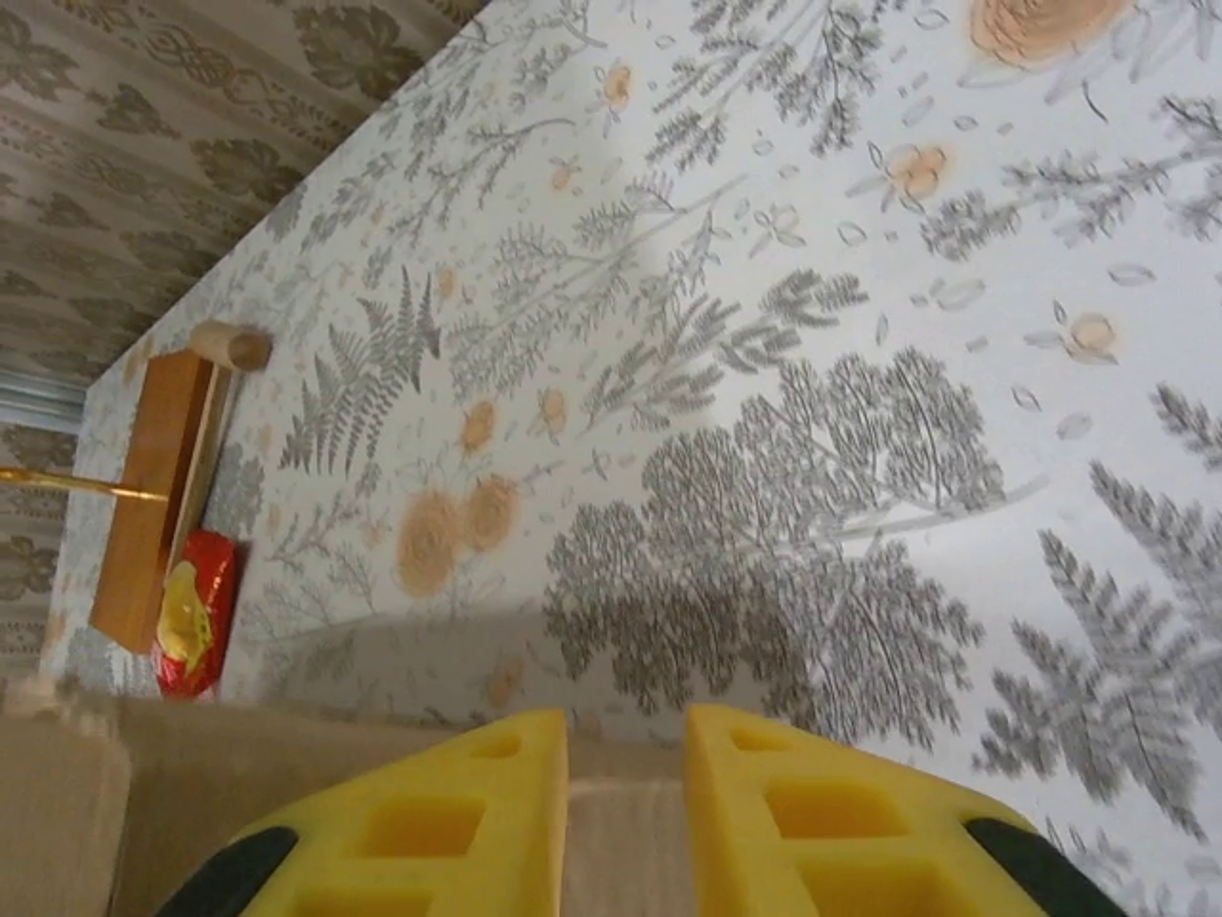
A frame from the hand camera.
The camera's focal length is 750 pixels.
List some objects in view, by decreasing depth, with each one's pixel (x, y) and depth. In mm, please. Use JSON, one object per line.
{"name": "brown wooden box", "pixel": [167, 428], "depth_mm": 526}
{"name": "gold metal stick", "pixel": [21, 476], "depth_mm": 477}
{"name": "cardboard roll", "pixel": [224, 344], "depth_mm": 461}
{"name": "red snack packet", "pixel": [195, 618], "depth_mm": 444}

